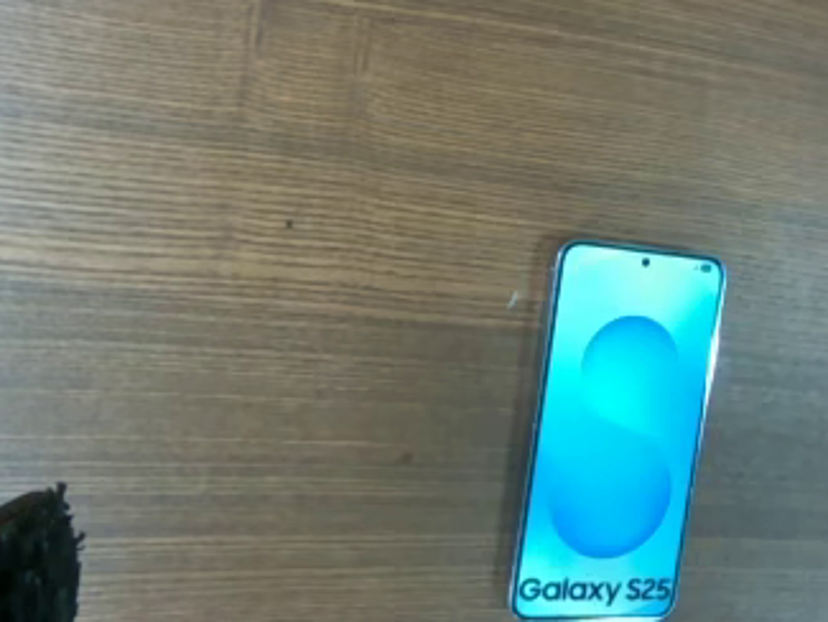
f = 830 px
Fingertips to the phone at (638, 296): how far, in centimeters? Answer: 22.6 centimeters
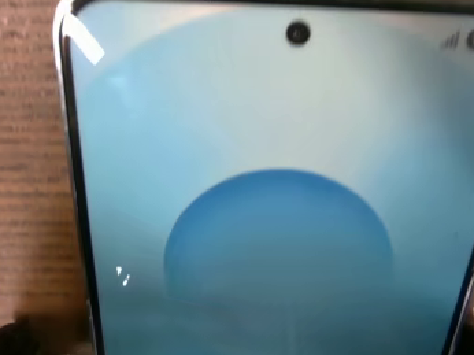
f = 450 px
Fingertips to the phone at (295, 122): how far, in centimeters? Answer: 5.2 centimeters
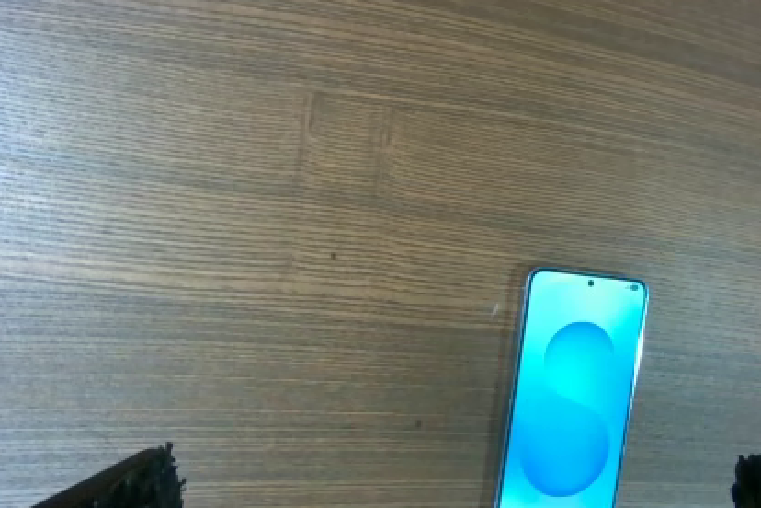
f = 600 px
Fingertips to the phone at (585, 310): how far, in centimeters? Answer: 22.6 centimeters
